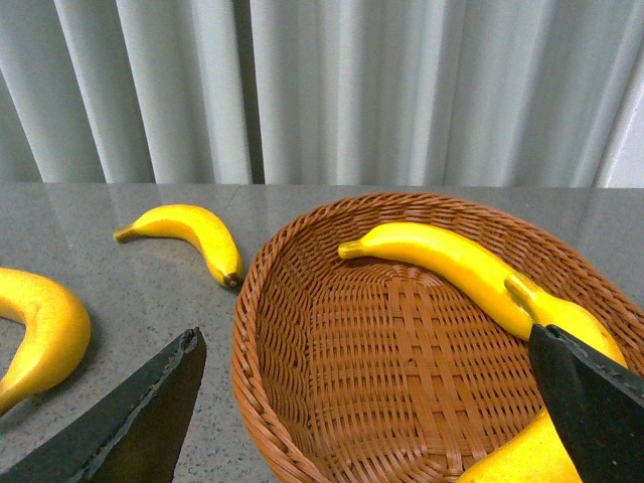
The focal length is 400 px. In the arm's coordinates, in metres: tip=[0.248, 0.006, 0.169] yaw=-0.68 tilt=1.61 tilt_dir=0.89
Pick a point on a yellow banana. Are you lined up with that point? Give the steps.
Yellow banana: at (533, 457)
Going straight down, the gripper lands: below the picture
Error right in the picture: about 0.085 m
Error up in the picture: about 0.037 m
Picture right, in the arm's axes = (cos(yaw), sin(yaw)) = (cos(-0.68), sin(-0.68)) = (0.778, -0.629)
Picture up, in the arm's axes = (-sin(yaw), cos(yaw)) = (0.629, 0.778)
Move = error right * picture right + error up * picture up = 0.085 * (0.778, -0.629) + 0.037 * (0.629, 0.778) = (0.089, -0.025) m
New position = tip + move = (0.248, 0.006) + (0.089, -0.025) = (0.337, -0.019) m
Length of the move = sqrt(0.089^2 + (-0.025)^2) = 0.092 m
Lined up (within 0.02 m)? 0.092 >= 0.02, so no
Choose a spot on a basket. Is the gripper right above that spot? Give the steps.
Basket: at (374, 374)
Going straight down, the gripper lands: below the picture
Error right in the picture: about 0.024 m
Error up in the picture: about 0.125 m
Picture right, in the arm's axes = (cos(yaw), sin(yaw)) = (cos(-0.68), sin(-0.68)) = (0.778, -0.629)
Picture up, in the arm's axes = (-sin(yaw), cos(yaw)) = (0.629, 0.778)
Move = error right * picture right + error up * picture up = 0.024 * (0.778, -0.629) + 0.125 * (0.629, 0.778) = (0.097, 0.082) m
New position = tip + move = (0.248, 0.006) + (0.097, 0.082) = (0.345, 0.088) m
Length of the move = sqrt(0.097^2 + 0.082^2) = 0.127 m
Lined up (within 0.02 m)? 0.127 >= 0.02, so no
